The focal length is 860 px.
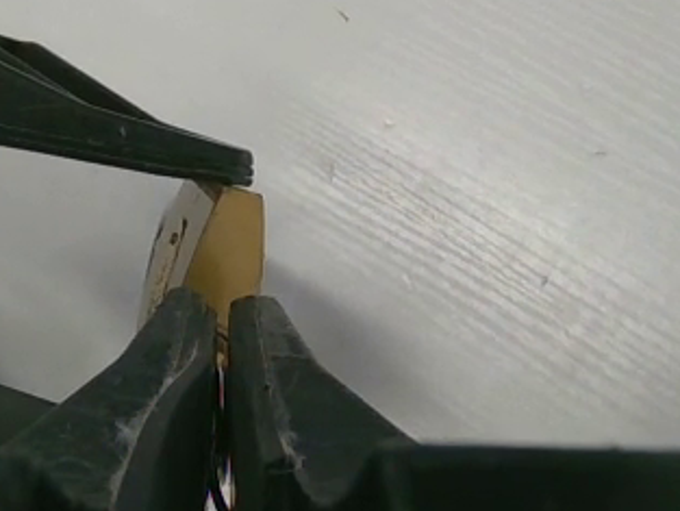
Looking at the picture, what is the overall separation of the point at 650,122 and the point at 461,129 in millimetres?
61

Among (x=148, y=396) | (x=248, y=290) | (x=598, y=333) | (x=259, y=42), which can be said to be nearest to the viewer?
(x=148, y=396)

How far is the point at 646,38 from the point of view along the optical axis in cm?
29.7

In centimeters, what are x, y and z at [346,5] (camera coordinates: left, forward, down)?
(-0.2, 32.8, -9.7)

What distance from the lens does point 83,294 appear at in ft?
1.085

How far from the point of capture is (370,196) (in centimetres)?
30.9

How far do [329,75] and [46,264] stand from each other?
137mm

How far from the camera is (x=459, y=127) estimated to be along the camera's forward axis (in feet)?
1.006

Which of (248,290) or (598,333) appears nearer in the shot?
(248,290)

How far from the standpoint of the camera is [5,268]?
343 mm

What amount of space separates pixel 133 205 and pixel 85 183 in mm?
26

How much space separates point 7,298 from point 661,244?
24.5 cm

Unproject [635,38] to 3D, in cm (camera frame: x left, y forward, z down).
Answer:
(-9.9, 29.8, -7.4)

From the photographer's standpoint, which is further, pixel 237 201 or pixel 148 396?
pixel 237 201

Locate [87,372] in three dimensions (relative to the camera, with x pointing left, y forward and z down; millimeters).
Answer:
(97, 323, 45)

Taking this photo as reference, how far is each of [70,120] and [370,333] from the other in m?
0.152

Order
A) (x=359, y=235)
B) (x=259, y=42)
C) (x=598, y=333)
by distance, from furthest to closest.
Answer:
(x=259, y=42) > (x=359, y=235) > (x=598, y=333)

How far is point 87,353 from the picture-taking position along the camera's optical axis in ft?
1.065

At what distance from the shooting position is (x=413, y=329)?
0.970 ft

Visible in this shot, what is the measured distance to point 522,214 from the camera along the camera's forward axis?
295 mm

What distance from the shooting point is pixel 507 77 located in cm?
30.6

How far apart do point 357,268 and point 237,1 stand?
12.4 centimetres

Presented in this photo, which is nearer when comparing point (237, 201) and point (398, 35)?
point (237, 201)
